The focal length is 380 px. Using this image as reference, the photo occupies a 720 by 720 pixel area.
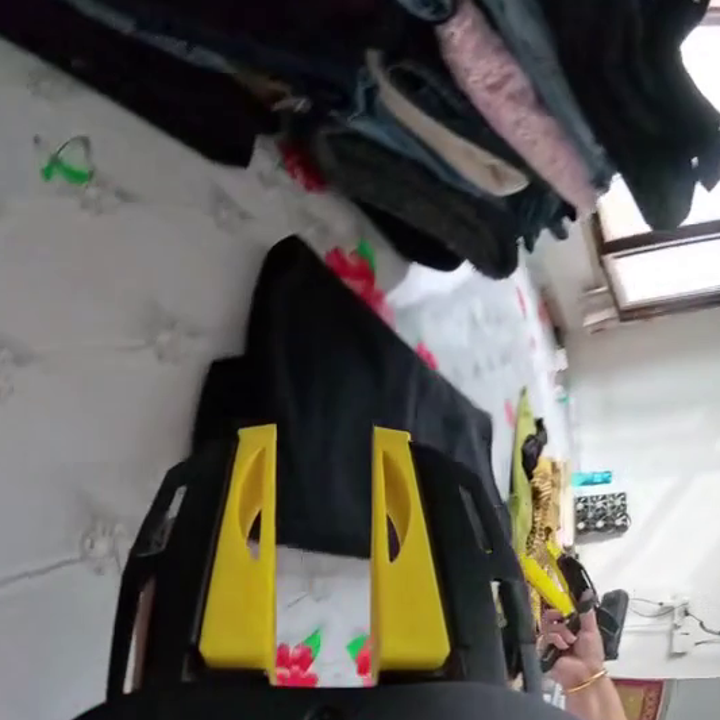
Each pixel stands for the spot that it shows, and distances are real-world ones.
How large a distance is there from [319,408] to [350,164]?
10.00 inches

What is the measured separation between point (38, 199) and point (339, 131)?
0.27m

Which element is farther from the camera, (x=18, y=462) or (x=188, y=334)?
(x=188, y=334)

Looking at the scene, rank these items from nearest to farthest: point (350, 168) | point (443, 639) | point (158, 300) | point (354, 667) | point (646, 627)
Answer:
point (443, 639), point (158, 300), point (354, 667), point (350, 168), point (646, 627)

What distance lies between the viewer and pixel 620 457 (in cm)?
157.5

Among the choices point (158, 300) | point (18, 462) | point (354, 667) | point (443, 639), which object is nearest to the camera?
point (443, 639)

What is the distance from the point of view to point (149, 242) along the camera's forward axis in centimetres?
21.0

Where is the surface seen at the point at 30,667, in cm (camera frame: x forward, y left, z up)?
(8.8, 15.0, -13.1)

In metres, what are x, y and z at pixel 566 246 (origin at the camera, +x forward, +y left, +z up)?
(1.636, -0.972, 0.563)

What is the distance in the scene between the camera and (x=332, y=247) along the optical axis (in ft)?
1.23

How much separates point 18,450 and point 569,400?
210.7 cm

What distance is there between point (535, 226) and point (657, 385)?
177.0cm

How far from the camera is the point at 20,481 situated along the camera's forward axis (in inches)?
4.76

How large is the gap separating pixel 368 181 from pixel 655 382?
6.419 ft

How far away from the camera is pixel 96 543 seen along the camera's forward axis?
0.14 metres

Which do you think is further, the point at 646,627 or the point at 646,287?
the point at 646,287

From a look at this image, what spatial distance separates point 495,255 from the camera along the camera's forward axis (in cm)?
46.2

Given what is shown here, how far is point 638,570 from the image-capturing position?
49.12 inches

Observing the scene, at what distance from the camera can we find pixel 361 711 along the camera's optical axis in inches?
1.53

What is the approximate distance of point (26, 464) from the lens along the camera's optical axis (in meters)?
0.13

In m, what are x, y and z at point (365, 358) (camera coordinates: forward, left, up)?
(0.325, -0.005, 0.002)

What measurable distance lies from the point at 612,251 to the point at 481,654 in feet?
7.32

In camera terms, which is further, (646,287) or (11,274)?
(646,287)
